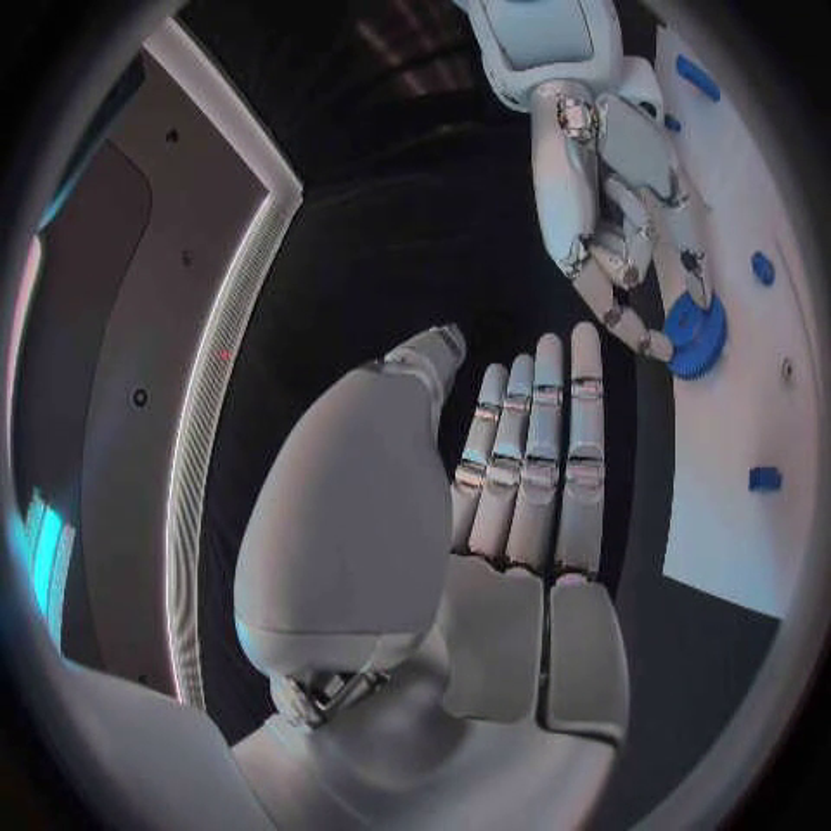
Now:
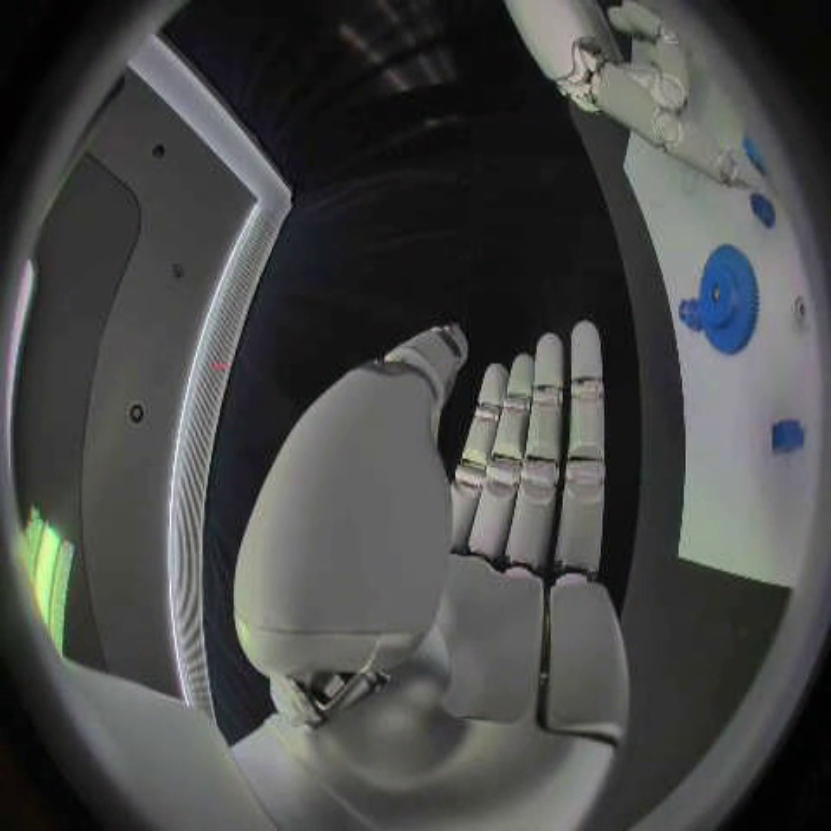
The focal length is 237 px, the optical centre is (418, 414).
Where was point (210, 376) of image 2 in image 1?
[214, 365]
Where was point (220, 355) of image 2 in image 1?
[225, 345]
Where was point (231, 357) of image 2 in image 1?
[236, 347]
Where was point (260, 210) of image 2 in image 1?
[271, 202]
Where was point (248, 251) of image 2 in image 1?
[257, 243]
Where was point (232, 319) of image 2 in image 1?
[239, 310]
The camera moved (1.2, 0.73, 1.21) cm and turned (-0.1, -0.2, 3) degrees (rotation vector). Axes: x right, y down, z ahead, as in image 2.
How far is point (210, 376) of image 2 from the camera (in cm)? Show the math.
In image 1: (214, 365)
Lens distortion: too large to triangulate
Estimated depth ≈ 87.5 cm
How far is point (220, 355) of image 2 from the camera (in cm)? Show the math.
In image 1: (225, 345)
Lens distortion: too large to triangulate
Estimated depth ≈ 91.8 cm
